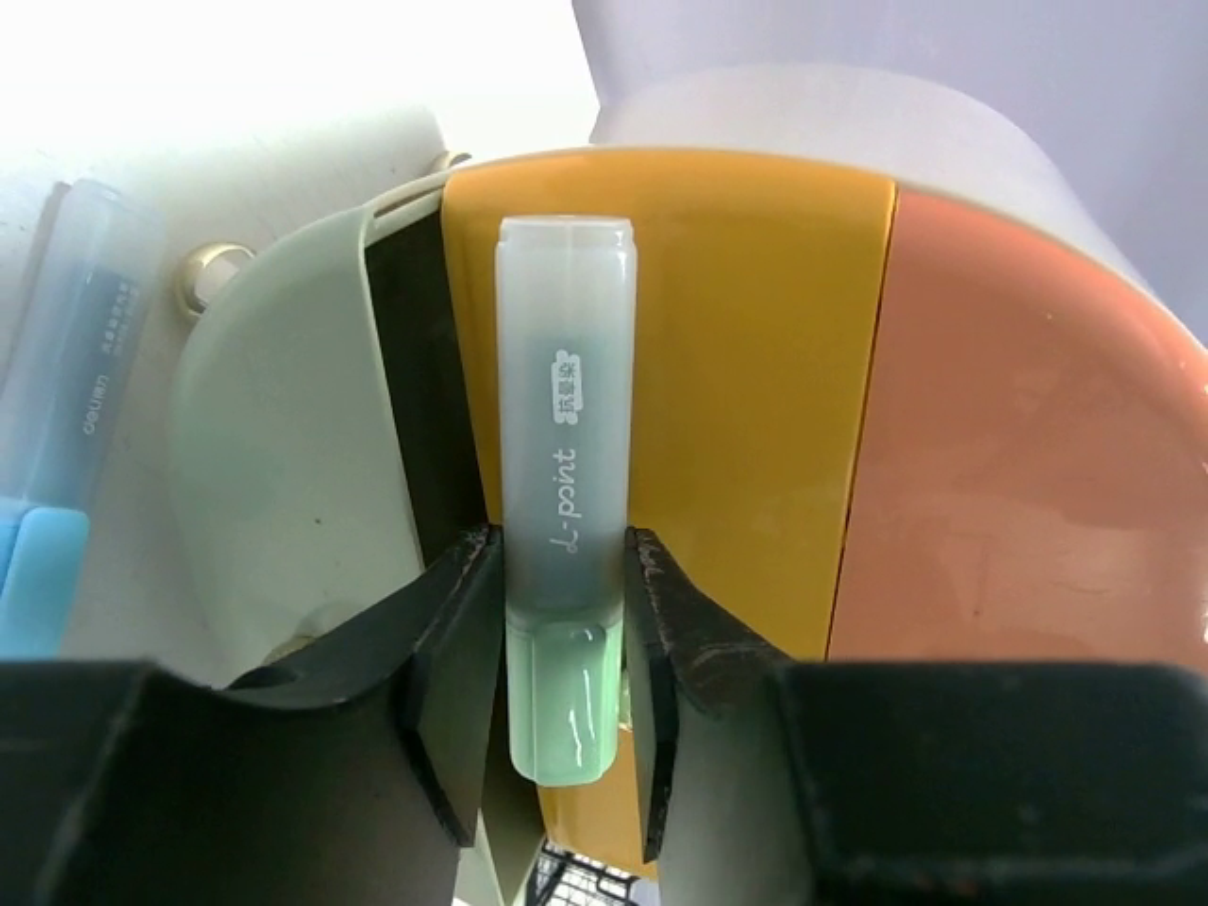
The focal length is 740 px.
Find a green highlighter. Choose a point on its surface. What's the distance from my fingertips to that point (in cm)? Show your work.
Where the fingertips would meet: at (563, 543), depth ≈ 14.9 cm
Green highlighter: at (563, 378), depth ≈ 11.8 cm
Ahead = object depth - fingertip depth = 11.8 - 14.9 = -3.1 cm
Right of the fingertips ≈ 0.1 cm
Down from the fingertips ≈ -3.0 cm
Total distance = sqrt(ahead^2 + right^2 + down^2) = sqrt((-3.1)^2 + 0.1^2 + (-3.0)^2) = 4.3 cm
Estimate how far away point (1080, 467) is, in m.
0.119
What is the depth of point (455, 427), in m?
0.154
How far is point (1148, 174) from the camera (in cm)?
41.2
